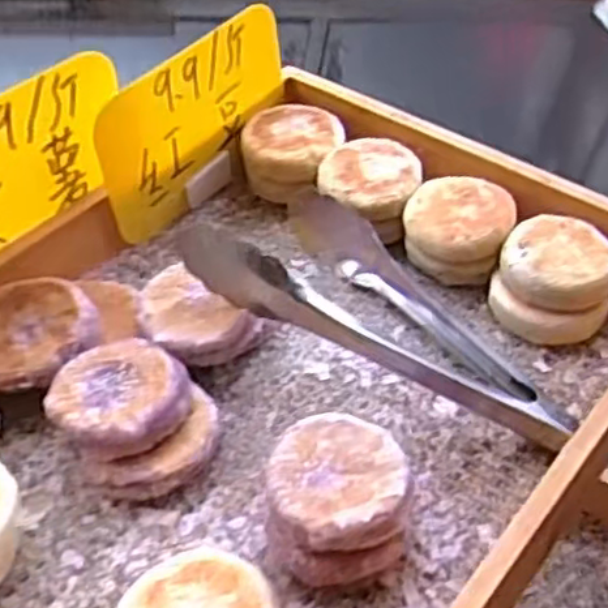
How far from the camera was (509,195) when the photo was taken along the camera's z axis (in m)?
0.488

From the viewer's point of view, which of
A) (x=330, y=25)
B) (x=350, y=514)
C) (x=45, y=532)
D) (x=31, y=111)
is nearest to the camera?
(x=350, y=514)

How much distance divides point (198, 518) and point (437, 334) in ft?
0.494

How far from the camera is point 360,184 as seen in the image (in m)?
0.500

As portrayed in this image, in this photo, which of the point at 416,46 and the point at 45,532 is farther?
the point at 416,46

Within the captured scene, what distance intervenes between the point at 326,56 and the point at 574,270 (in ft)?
3.467

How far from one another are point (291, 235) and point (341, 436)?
172 mm

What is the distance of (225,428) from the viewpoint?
43.1cm

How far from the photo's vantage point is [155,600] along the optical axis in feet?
1.156

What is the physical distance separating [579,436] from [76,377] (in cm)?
22.6

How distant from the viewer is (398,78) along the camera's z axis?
2.009m

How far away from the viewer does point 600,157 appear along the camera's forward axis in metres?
1.573

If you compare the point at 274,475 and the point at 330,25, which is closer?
the point at 274,475

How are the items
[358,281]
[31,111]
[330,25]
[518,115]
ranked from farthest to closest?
1. [518,115]
2. [330,25]
3. [358,281]
4. [31,111]

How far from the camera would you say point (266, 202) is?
54.3 centimetres

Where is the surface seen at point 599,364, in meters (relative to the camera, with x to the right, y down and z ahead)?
(0.148, 0.030, 0.440)

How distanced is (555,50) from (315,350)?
138.6 centimetres

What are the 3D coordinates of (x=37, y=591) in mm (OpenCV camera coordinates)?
(-108, 117, 379)

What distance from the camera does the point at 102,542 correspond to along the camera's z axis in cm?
39.3

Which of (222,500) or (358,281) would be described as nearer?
(222,500)

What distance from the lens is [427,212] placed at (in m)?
0.478

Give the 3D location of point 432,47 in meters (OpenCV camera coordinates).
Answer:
(0.281, -0.561, 1.916)

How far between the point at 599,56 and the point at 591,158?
0.181m
